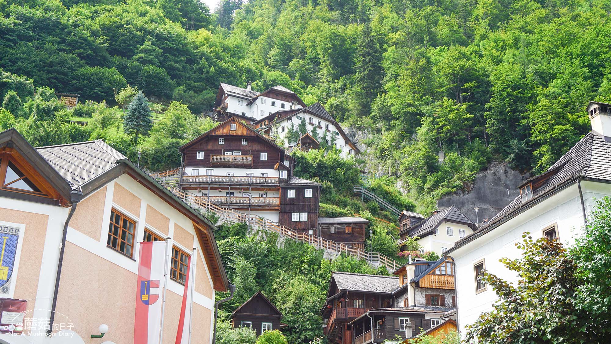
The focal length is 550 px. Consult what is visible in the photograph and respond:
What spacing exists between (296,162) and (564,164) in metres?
42.1

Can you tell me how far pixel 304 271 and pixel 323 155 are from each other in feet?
78.4

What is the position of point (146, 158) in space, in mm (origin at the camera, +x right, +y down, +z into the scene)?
(-17049, -1474, 58688)

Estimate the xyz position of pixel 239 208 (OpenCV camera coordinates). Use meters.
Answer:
(-6.02, 3.31, 50.28)

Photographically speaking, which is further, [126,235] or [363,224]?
[363,224]

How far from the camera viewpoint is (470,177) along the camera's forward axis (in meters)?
63.3

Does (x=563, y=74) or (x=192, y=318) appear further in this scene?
(x=563, y=74)

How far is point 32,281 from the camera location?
11.1 m

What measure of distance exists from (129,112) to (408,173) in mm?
34665

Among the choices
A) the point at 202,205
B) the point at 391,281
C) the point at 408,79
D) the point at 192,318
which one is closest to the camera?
the point at 192,318

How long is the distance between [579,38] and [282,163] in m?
44.5

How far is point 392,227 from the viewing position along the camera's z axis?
5466 centimetres

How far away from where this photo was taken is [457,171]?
6475 centimetres

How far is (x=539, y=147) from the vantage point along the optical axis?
213 ft

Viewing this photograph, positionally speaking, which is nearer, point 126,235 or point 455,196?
point 126,235

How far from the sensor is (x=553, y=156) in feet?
195

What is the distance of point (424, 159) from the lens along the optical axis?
2633 inches

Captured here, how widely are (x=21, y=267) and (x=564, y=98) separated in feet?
209

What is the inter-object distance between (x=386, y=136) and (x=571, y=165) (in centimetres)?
5771

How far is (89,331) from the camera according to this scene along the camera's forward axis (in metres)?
12.6

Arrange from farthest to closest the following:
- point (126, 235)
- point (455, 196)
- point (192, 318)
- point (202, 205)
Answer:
point (455, 196), point (202, 205), point (192, 318), point (126, 235)

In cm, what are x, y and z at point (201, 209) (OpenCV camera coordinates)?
(-884, 323, 4666)

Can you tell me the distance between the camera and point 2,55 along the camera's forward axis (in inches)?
3056
